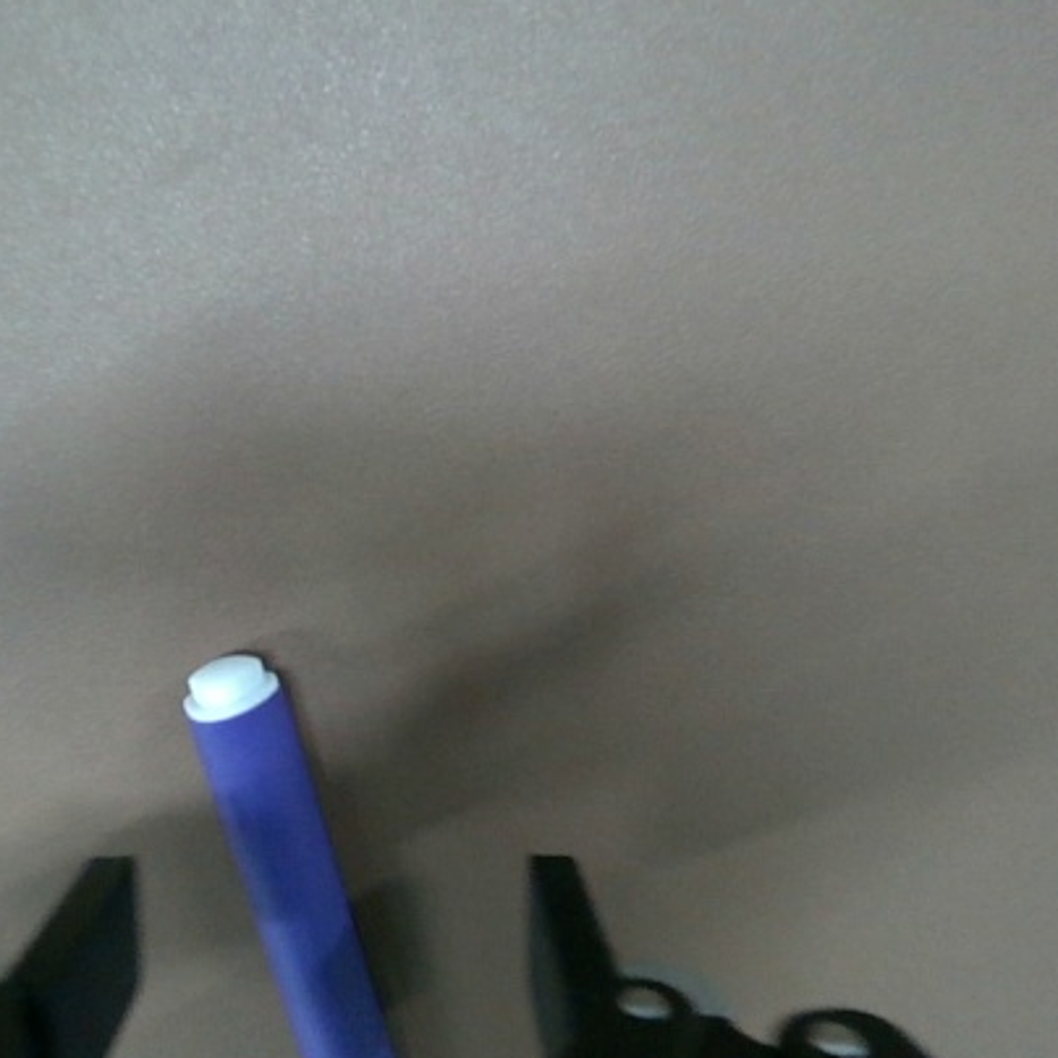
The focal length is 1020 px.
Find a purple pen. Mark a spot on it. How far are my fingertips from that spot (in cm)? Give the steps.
Where the fingertips would meet: at (329, 905), depth ≈ 16.4 cm
Purple pen: at (294, 891), depth ≈ 15.6 cm
Forward = object depth − fingertip depth = 15.6 − 16.4 = -0.8 cm
Right of the fingertips ≈ -0.5 cm
Down from the fingertips ≈ -0.5 cm
Total distance = √(forward² + right² + down²) = √((-0.8)² + (-0.5)² + (-0.5)²) = 1.1 cm
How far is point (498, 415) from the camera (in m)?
0.155
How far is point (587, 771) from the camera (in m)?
0.168
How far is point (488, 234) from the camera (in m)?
0.150
